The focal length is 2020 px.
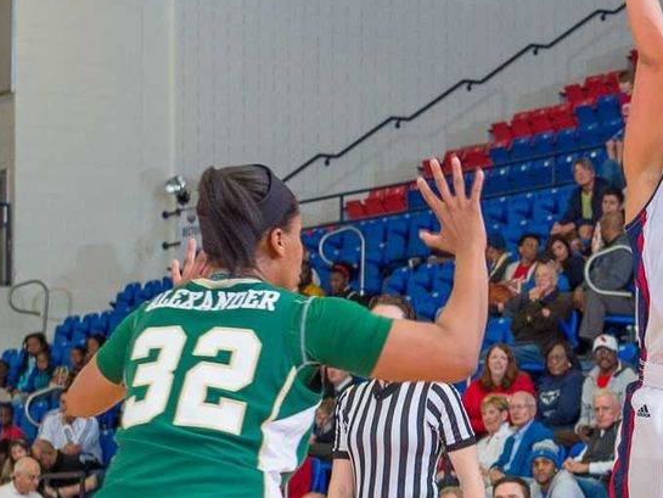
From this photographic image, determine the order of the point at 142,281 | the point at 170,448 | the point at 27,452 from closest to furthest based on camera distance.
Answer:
the point at 170,448 < the point at 27,452 < the point at 142,281

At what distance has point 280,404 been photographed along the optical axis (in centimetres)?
404

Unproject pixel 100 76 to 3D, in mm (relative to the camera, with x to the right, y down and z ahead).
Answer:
(-2721, -2037, 23866)

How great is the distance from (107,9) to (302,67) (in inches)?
100

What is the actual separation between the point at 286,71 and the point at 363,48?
3.56ft

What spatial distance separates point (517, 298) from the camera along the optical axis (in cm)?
1585

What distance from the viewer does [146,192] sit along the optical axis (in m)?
24.1

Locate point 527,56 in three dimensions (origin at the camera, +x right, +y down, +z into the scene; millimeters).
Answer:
(2542, -2496, 26058)

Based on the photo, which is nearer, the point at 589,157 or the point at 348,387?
the point at 348,387

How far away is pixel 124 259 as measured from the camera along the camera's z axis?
23.9 meters

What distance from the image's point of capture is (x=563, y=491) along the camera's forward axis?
11.2 m

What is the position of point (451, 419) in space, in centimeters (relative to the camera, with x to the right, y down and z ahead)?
(46, 65, 770)

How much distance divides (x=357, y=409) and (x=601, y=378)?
590cm

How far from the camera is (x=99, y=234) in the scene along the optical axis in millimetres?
23867

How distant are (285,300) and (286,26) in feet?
68.7

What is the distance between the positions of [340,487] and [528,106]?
60.2 ft

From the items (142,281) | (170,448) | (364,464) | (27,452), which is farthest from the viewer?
(142,281)

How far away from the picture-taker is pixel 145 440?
4031 mm

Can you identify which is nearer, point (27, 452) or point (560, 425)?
point (560, 425)

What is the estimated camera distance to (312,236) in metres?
21.9

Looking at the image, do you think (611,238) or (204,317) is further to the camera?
(611,238)

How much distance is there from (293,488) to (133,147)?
34.1ft

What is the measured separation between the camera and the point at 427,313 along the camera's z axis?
17.9m
